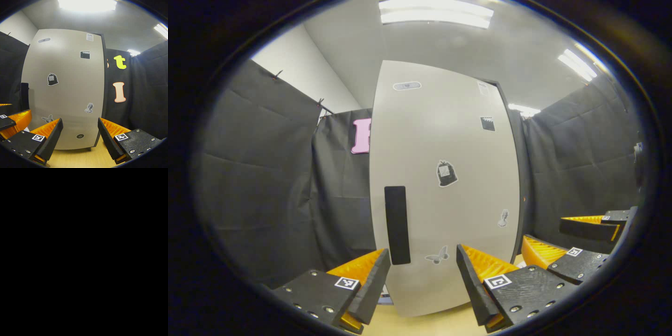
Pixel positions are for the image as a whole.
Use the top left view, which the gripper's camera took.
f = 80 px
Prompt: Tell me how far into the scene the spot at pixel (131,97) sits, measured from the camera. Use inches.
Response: 32.7 inches.

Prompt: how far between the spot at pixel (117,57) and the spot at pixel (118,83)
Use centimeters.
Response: 48.1 centimeters.

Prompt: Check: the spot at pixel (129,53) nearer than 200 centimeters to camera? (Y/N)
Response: Y.

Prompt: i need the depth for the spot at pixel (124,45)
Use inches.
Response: 42.8 inches.

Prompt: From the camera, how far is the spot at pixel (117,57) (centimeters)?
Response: 100.4 centimeters.

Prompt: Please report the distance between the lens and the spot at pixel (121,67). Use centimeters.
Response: 95.8 centimeters.

